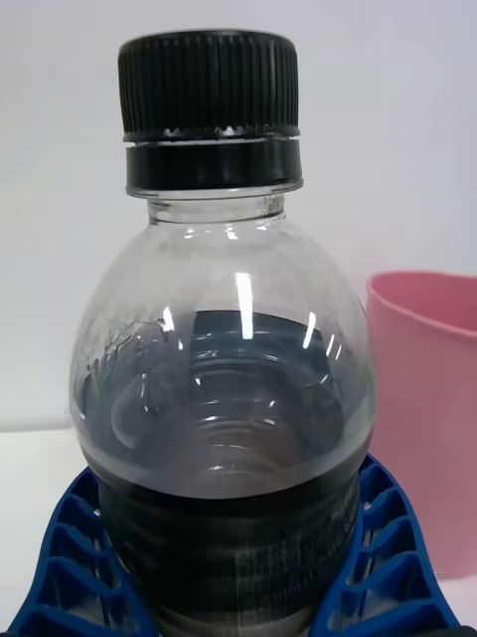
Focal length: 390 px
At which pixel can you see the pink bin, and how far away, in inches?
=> x=427, y=418, 11 in
